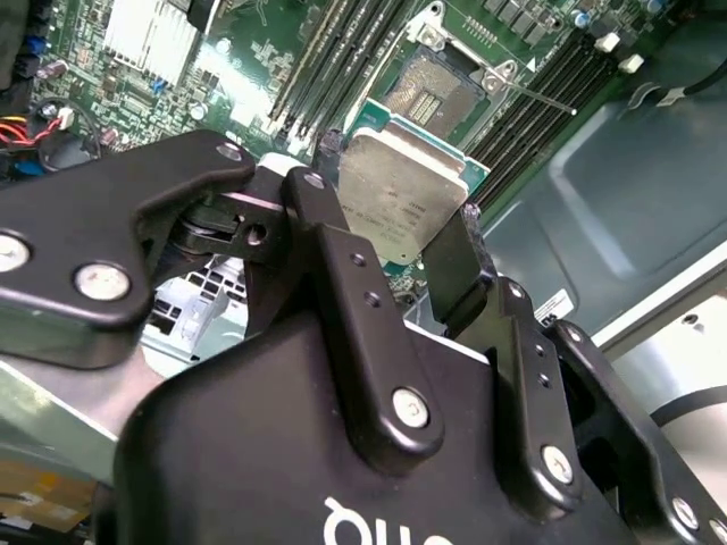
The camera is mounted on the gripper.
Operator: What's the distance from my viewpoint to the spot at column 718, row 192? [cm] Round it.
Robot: 19 cm
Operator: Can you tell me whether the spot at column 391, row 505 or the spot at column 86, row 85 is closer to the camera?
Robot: the spot at column 391, row 505
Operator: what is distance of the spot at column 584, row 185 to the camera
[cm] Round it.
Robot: 27 cm
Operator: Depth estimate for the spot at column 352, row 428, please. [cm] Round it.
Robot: 7 cm
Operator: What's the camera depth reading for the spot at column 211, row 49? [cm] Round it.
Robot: 27 cm
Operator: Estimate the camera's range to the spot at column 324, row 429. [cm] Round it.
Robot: 6 cm
